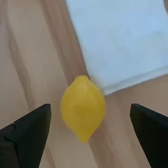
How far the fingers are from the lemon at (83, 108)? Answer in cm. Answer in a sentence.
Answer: The lemon at (83, 108) is located 3.8 centimetres from the end effector's fingertips.
